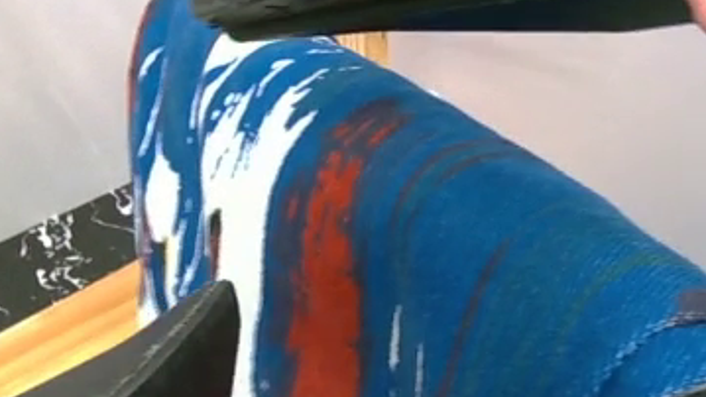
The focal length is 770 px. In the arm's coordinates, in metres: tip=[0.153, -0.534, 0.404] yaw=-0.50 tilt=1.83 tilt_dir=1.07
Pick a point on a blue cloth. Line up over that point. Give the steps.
Blue cloth: at (459, 295)
Spot straight below the gripper: (392, 308)
Error right in the image ~ 0.011 m
Error up in the image ~ -0.024 m
Image right, in the arm's axes = (cos(yaw), sin(yaw)) = (cos(-0.50), sin(-0.50)) = (0.878, -0.479)
Image up, in the arm's axes = (-sin(yaw), cos(yaw)) = (0.479, 0.878)
Move = error right * image right + error up * image up = 0.011 * (0.878, -0.479) + (-0.024) * (0.479, 0.878) = (-0.002, -0.026) m
Target = tip + move = (0.153, -0.534) + (-0.002, -0.026) = (0.151, -0.560) m
Distance to move = sqrt((-0.002)**2 + (-0.026)**2) = 0.026 m
Already lined up (within 0.02 m)? 0.026 >= 0.02, so no
